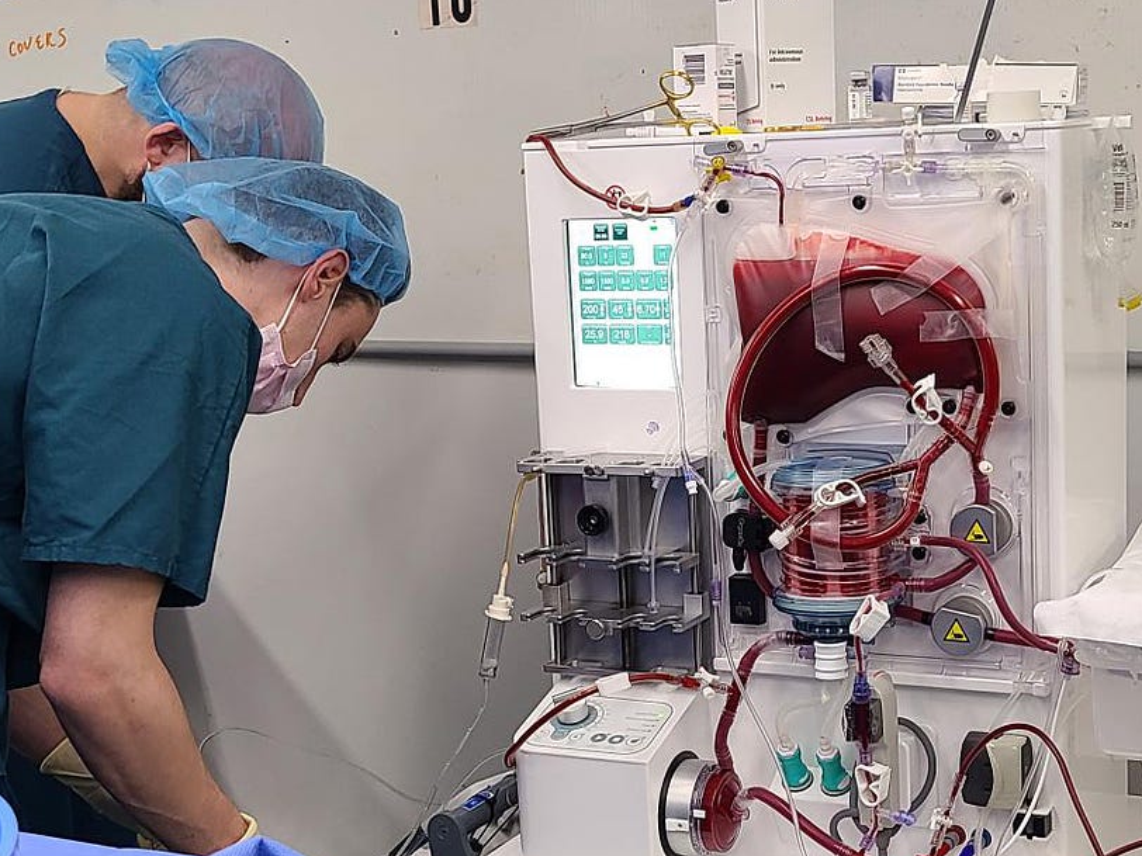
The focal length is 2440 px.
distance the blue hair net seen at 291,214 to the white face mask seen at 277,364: 0.14 m.
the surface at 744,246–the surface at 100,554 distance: 0.60 m.
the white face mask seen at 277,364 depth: 2.26 m.
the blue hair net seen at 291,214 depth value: 2.24 m.
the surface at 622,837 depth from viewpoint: 2.11 m.
